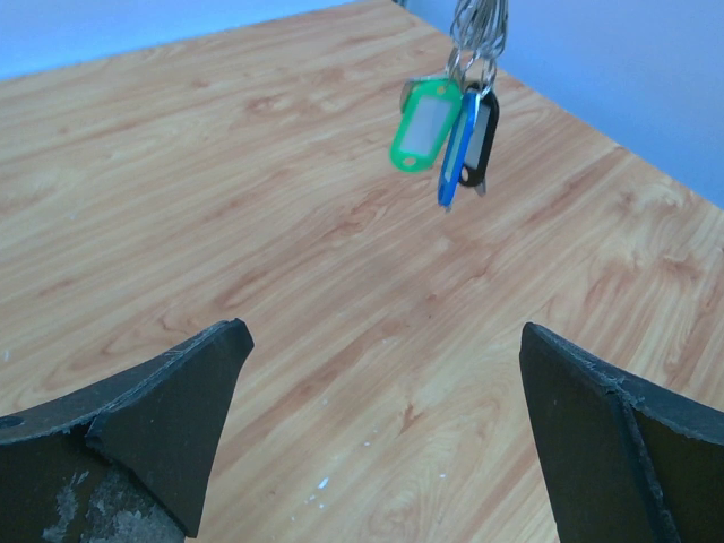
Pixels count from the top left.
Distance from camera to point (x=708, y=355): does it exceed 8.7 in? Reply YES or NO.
YES.
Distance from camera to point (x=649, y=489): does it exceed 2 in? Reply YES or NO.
YES.
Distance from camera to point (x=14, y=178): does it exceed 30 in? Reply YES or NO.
NO.
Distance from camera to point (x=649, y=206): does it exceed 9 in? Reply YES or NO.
YES.
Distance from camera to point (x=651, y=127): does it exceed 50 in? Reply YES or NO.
NO.
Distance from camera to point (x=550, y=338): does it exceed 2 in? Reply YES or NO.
YES.
